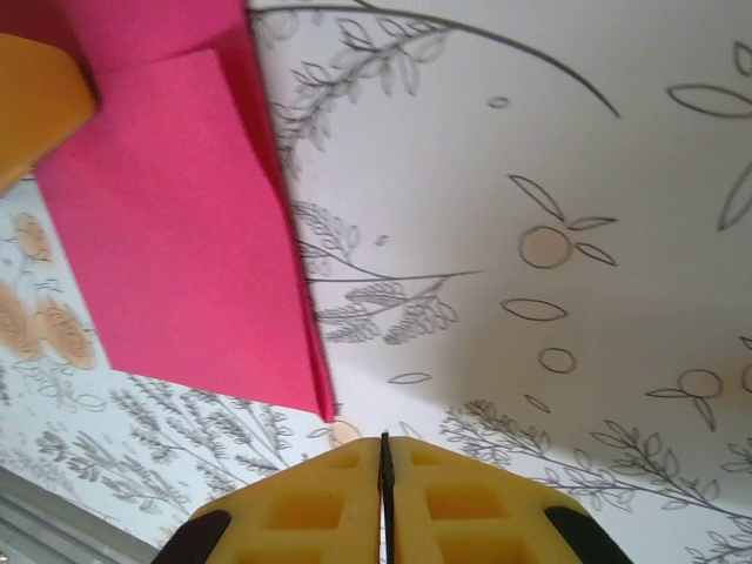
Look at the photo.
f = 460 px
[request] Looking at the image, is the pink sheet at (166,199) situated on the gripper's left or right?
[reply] left
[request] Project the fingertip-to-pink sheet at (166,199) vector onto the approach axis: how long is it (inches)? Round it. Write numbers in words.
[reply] two inches
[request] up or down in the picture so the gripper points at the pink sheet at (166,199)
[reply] up
